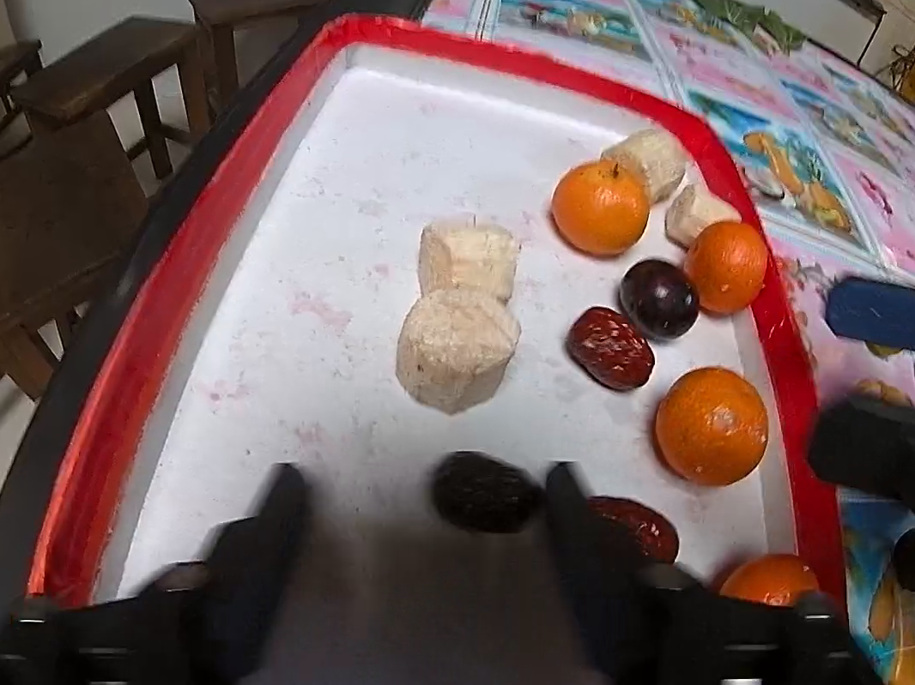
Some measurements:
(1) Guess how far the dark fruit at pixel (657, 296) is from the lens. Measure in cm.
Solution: 16.4
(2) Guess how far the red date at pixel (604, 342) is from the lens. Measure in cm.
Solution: 15.3
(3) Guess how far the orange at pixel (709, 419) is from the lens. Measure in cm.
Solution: 13.0
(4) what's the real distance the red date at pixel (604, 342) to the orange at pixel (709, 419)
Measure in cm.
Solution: 4.0
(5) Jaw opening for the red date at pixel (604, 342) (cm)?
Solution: 2.0
